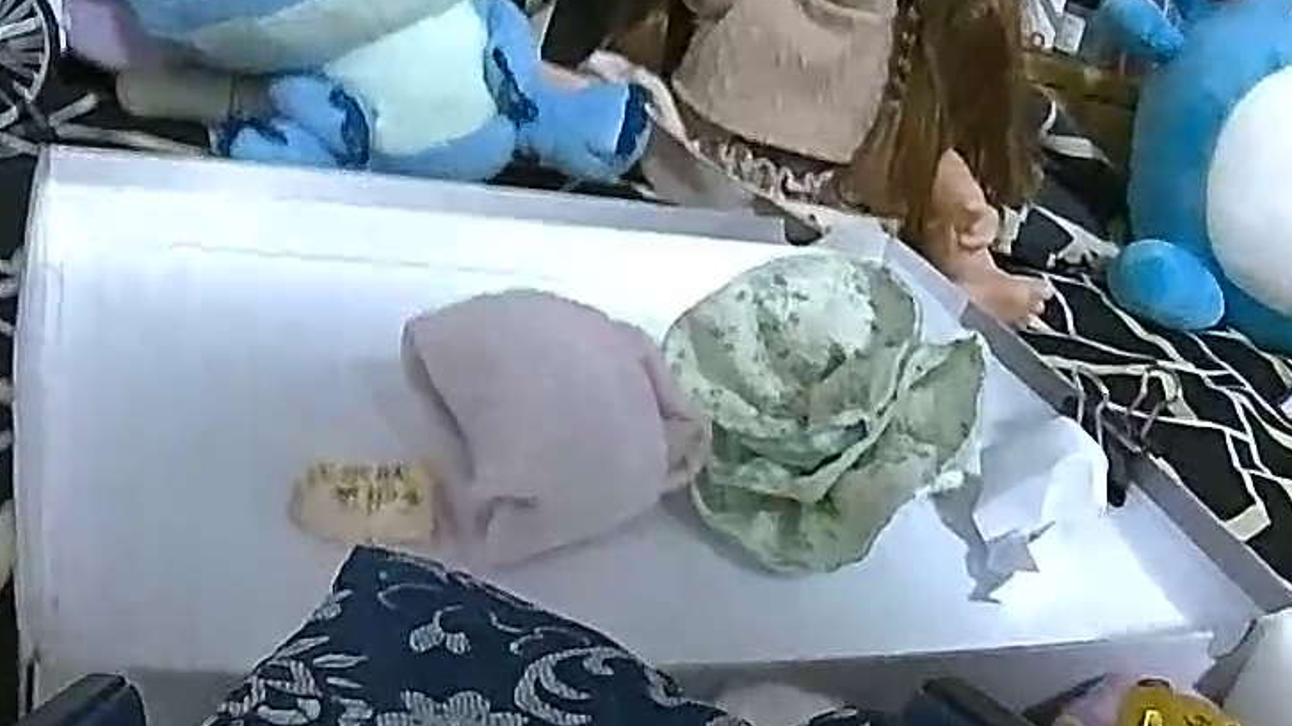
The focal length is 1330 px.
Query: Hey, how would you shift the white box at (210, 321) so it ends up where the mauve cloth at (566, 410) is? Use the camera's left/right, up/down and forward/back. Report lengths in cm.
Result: Right by 9.4 centimetres, then down by 2.2 centimetres, then back by 7.1 centimetres
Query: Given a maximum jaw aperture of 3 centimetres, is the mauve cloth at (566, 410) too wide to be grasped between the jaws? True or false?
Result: True
